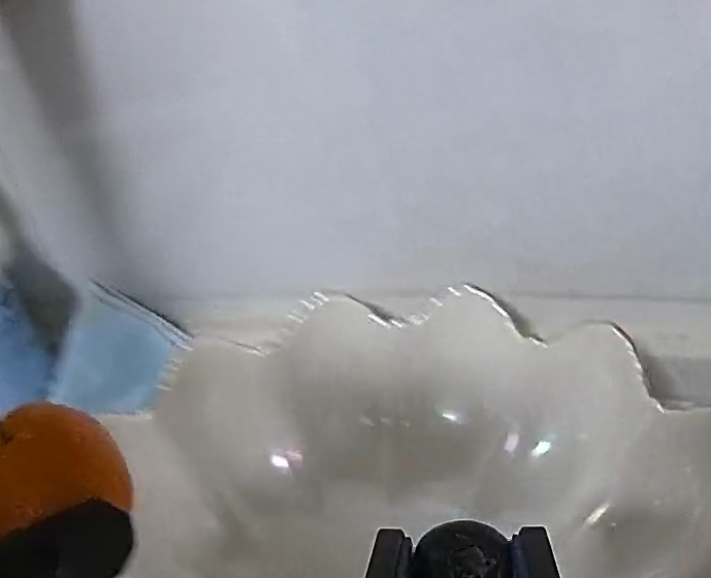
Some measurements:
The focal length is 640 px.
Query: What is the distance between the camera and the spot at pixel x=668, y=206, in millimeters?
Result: roughly 227 mm
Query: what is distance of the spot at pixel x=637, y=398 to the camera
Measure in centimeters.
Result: roughly 21.3 cm
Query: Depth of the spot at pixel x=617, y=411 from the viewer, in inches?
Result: roughly 8.6 in
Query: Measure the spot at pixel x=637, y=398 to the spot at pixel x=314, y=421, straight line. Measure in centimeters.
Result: roughly 14.0 cm
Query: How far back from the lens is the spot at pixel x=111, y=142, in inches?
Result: roughly 11.2 in
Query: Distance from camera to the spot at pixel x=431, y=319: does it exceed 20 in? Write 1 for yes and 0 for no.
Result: 0
